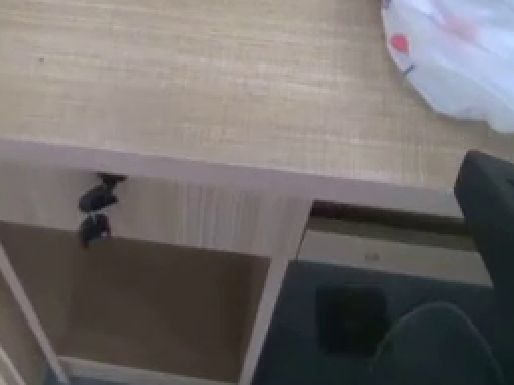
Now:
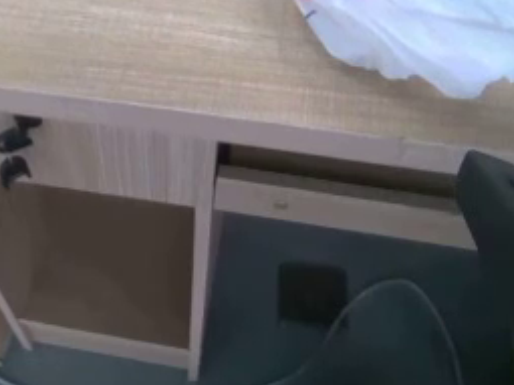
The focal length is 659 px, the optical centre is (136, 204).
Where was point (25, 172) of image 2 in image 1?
[105, 228]
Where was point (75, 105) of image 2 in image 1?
[170, 165]
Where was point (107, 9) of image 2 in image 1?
[195, 59]
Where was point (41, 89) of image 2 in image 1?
[133, 149]
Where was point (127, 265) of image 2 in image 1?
[168, 296]
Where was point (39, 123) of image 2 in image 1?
[122, 180]
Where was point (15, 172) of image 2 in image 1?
[97, 229]
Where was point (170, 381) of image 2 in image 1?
out of view
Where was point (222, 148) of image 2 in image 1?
[313, 200]
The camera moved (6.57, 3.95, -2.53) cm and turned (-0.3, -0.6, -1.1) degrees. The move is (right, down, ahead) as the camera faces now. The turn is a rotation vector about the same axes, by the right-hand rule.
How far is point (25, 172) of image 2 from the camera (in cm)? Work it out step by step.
Same point in image 1: (105, 228)
Lens distortion: small
Corrected for the turn = (105, 228) rotated by (0.3, 0.6, 1.1) degrees = (111, 224)
Disparity in x = 111 - 25 = 86 px
Pixels from centre = 111 - 136 = -25 px
Depth = (focal length * move right - pixels from centre * move ahead) / disparity = (659 * 6.57 - (-25) * (-2.53)) / 86 = (4329.63 - 63.25) / 86 = 4266.38 / 86 = 49.6 cm
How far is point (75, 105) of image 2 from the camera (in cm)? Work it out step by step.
Same point in image 1: (170, 165)
Lens distortion: small
Corrected for the turn = (170, 165) rotated by (0.3, 0.6, 1.1) degrees = (178, 162)
Disparity in x = 178 - 75 = 103 px
Pixels from centre = 178 - 136 = 42 px
Depth = (focal length * move right - pixels from centre * move ahead) / disparity = (659 * 6.57 - 42 * (-2.53)) / 103 = (4329.63 - (-106.26)) / 103 = 4435.89 / 103 = 43.1 cm
